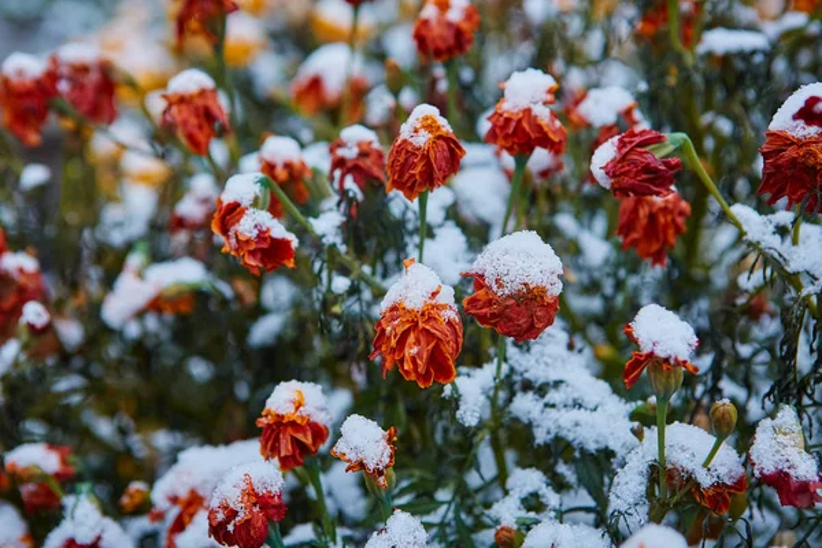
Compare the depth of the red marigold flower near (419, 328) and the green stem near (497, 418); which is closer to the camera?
red marigold flower
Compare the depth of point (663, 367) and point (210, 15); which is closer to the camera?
point (663, 367)
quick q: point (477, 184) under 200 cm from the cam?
yep
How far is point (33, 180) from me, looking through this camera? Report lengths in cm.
90.5
